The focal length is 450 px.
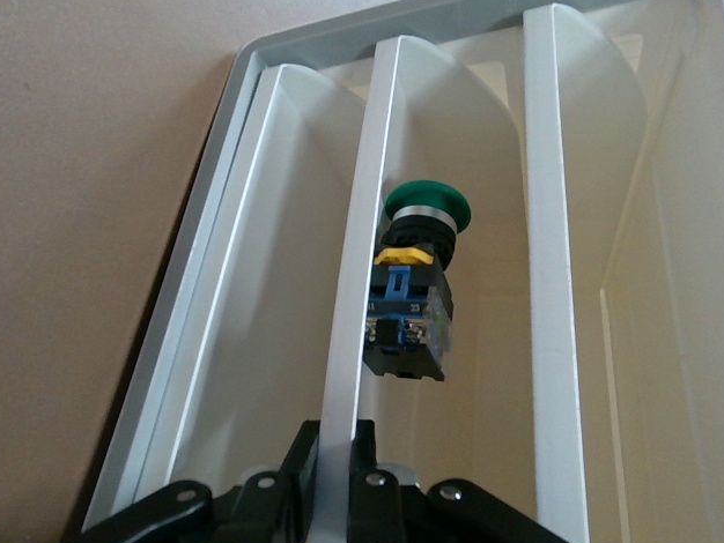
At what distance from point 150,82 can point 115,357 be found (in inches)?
4.46

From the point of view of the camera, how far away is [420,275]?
0.524ft

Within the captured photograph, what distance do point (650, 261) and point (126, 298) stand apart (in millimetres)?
290

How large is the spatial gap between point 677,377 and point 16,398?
29.0 cm

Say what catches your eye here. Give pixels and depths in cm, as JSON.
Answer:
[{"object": "green-capped button", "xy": [416, 283], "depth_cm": 15.9}]

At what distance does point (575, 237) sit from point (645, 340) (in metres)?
0.097

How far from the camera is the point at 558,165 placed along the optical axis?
0.156 metres

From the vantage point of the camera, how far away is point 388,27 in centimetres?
21.2

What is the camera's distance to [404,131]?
9.15 inches

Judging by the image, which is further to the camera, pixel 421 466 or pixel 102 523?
pixel 421 466

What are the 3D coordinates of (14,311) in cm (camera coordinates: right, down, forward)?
(-10.7, 1.2, 13.8)

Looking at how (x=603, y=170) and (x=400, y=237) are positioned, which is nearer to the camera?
(x=400, y=237)

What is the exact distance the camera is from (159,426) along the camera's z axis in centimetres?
16.7

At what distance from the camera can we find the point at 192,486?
112 mm

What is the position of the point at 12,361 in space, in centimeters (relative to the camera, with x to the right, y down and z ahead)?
(-10.7, 2.8, 13.7)

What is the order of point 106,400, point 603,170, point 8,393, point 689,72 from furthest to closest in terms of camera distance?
point 603,170
point 689,72
point 106,400
point 8,393

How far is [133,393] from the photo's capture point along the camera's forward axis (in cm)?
16.8

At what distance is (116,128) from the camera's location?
171 millimetres
